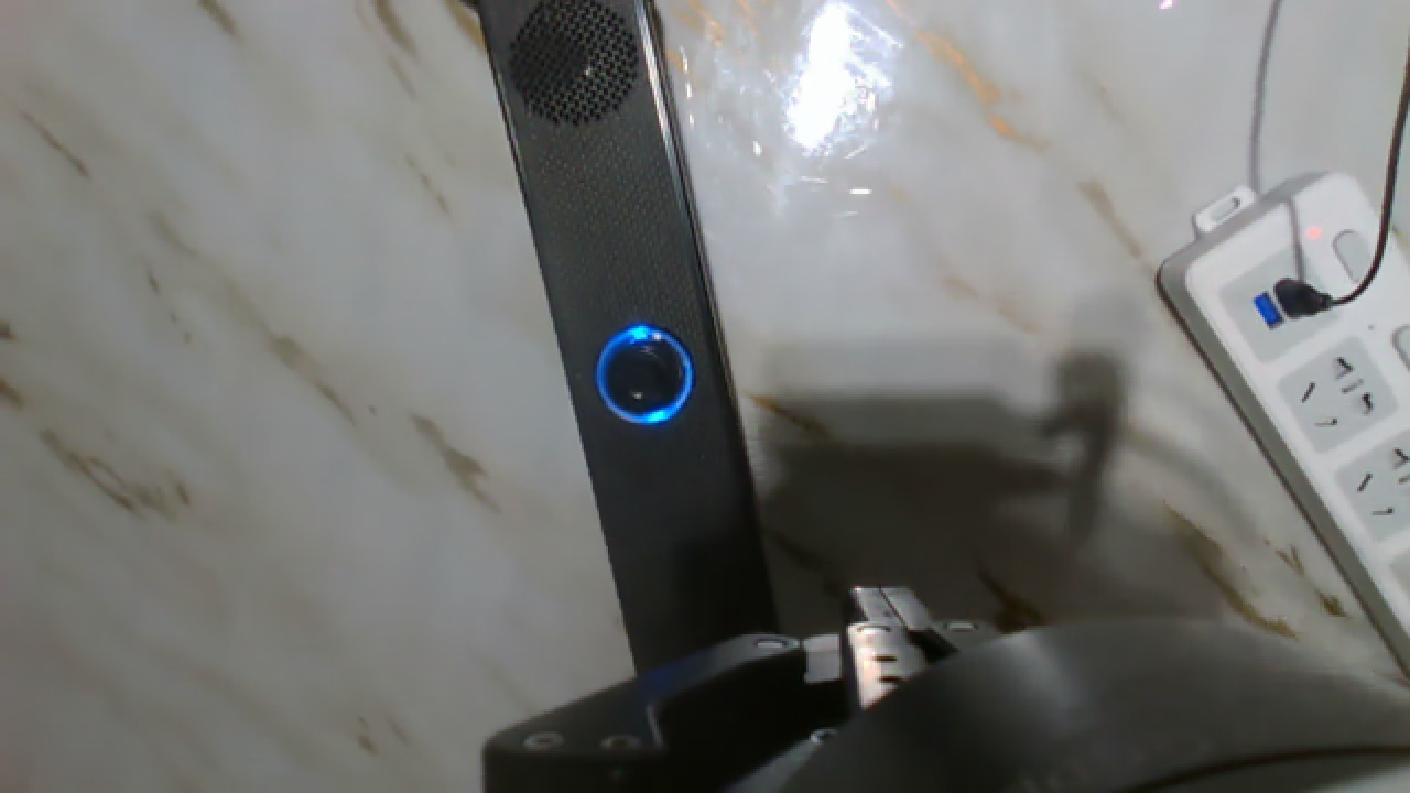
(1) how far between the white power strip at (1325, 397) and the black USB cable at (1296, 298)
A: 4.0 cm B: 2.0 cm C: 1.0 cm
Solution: A: 4.0 cm
